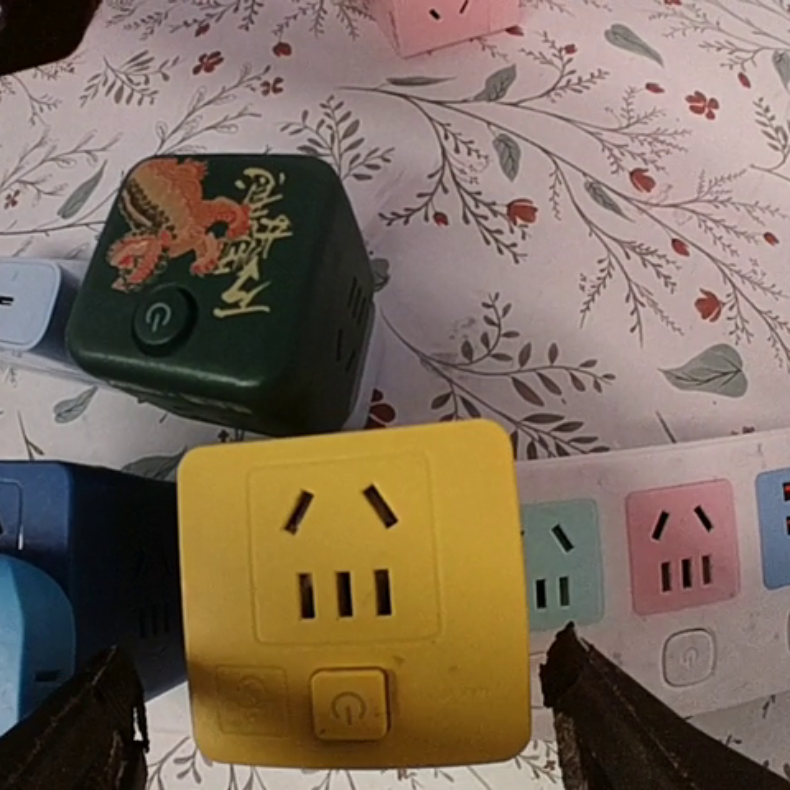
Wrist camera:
Q1. If the arm is centered on the white power strip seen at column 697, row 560 and needs to be centered on the yellow plug seen at column 356, row 576, does it move left or right in the camera view? Return JSON.
A1. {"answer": "left"}

Q2. Which side of the white power strip would I tap, left or right as seen in the image, to move it farther from the yellow plug seen at column 356, row 576? Return JSON.
A2. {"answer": "left"}

Q3. If someone looks at a mirrored copy of this photo, which side, left or right, should they search for the blue cube plug seen at column 96, row 527? Return JSON.
A3. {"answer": "right"}

